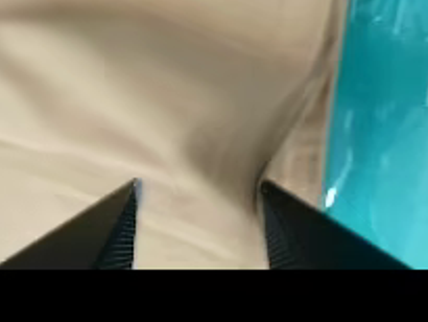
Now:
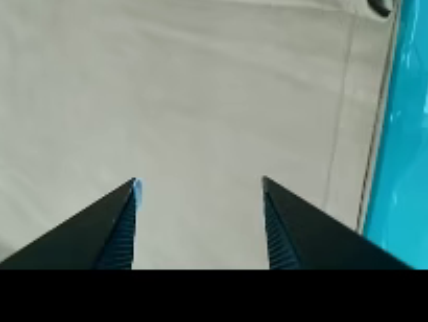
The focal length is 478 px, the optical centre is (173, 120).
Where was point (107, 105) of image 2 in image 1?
hidden
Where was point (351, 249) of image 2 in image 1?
on the gripper
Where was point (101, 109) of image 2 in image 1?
hidden
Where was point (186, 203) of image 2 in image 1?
out of view
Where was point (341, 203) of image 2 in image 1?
out of view
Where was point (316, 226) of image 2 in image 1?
on the gripper
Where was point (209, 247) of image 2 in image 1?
out of view
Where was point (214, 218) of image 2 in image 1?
out of view
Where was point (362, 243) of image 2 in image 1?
on the gripper
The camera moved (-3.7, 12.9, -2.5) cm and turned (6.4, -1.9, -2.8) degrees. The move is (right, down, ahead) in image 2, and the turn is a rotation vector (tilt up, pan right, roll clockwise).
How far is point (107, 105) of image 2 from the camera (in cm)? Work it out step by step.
In image 1: hidden, so can't triangulate
Depth: about 33.6 cm
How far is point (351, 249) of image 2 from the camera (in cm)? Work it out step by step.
In image 1: it moves with the camera, so can't triangulate
Depth: about 11.4 cm
